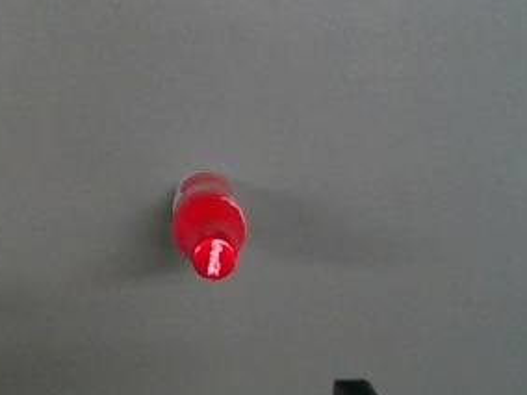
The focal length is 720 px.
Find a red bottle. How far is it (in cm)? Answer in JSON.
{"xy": [210, 221], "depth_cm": 46.4}
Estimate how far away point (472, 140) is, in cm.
60.6
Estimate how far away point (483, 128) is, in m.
0.60
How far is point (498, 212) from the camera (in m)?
0.61
